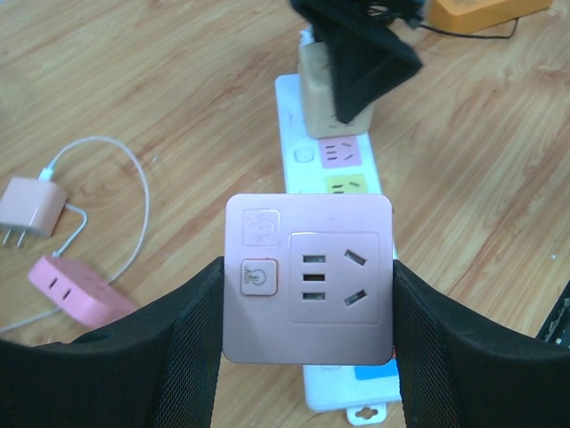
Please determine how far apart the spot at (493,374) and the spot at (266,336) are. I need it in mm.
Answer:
Around 76 mm, point to point.
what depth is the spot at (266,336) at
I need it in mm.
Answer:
I'd estimate 123 mm.
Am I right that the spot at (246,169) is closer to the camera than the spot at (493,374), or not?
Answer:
Nope
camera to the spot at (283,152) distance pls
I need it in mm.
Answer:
Roughly 338 mm from the viewpoint.
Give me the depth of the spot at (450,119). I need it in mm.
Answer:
Roughly 383 mm.
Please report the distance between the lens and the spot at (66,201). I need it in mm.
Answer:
About 363 mm from the camera.
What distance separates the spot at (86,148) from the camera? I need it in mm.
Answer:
I'd estimate 392 mm.
